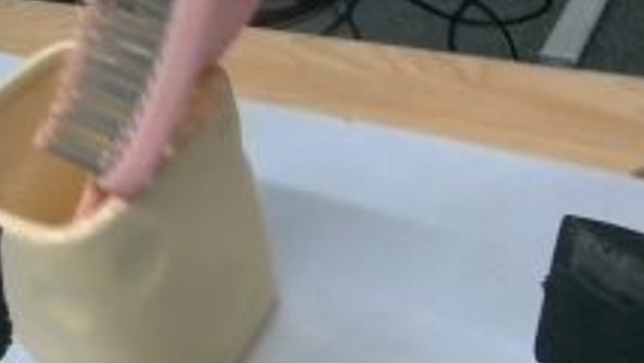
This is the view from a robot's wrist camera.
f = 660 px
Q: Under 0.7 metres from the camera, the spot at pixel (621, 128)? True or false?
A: true
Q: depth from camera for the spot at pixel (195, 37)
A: I'd estimate 128 millimetres.
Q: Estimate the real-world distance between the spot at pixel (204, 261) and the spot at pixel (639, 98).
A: It comes to 267 millimetres.
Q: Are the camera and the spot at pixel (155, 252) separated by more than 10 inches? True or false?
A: false
